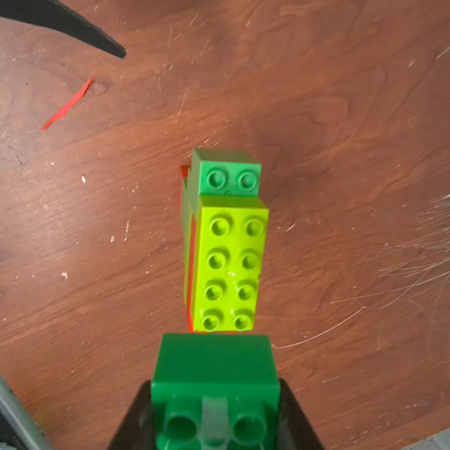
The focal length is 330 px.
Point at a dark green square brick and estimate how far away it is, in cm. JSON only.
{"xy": [215, 383], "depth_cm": 8.3}
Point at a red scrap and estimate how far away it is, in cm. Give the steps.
Pixel: (66, 106)
Edge pixels: (44, 130), (94, 79)
Size in pixels = √((94 − 44)² + (130 − 79)²) = 71 px
Real size ≈ 5.6 cm
Distance = focal length × real size / size in pixels = 330 × 5.6 / 71 = 26.0 cm
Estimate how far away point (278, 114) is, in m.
0.298
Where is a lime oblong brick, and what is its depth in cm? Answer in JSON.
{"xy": [228, 260], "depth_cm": 16.0}
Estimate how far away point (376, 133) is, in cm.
32.2
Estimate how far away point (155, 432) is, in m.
0.083
